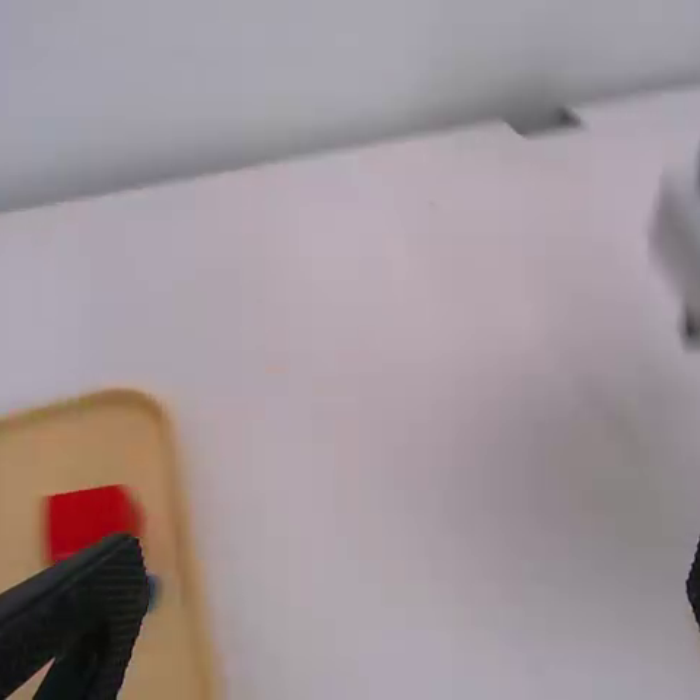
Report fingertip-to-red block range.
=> 20.7 cm
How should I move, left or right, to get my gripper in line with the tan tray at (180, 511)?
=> left
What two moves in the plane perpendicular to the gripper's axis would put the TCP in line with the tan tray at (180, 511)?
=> left 11.6 cm, then down 11.6 cm
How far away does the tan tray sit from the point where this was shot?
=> 27.5 cm
